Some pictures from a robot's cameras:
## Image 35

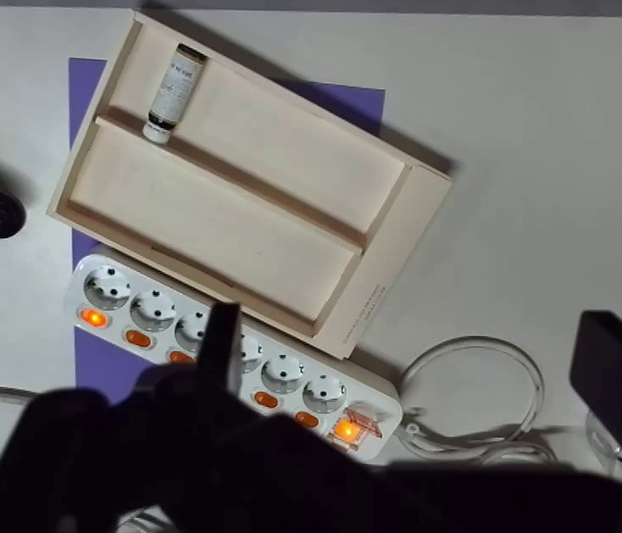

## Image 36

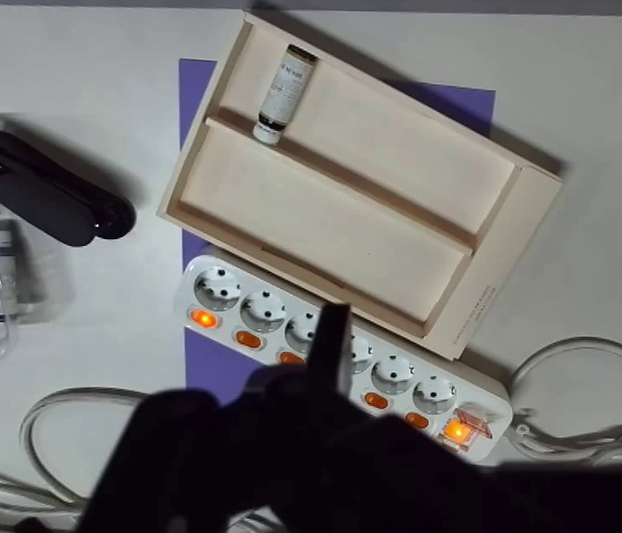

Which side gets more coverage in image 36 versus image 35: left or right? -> left
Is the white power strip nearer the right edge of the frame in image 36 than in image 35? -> yes
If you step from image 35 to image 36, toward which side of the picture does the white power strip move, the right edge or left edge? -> right edge
